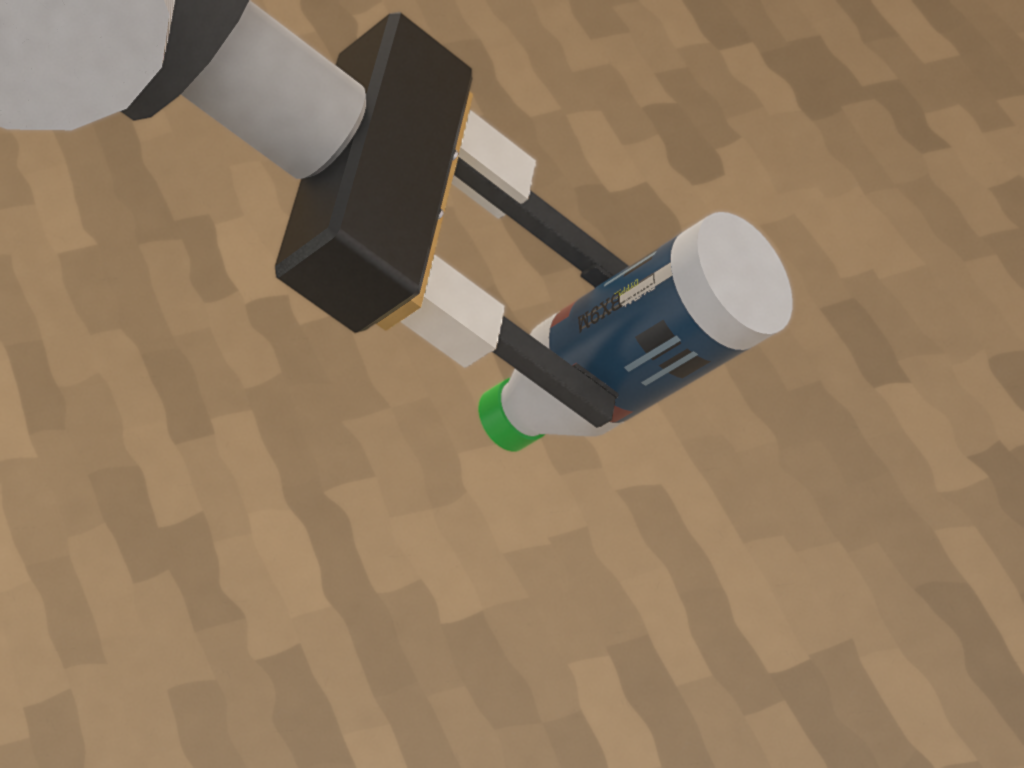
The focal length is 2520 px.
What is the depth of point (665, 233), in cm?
289.4
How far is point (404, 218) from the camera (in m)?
0.963
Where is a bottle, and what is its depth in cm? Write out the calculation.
Position in the image: (652, 329)
Endpoints: (597, 286), (663, 398)
Size in the image = sqrt((663 - 597)^2 + (398 - 286)^2) = 130 px
Actual size ≈ 5.3 cm
Distance from the camera = focal length * actual size / size in the image = 2520 * 5.3 / 130 = 102.7 cm
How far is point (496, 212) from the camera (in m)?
1.048
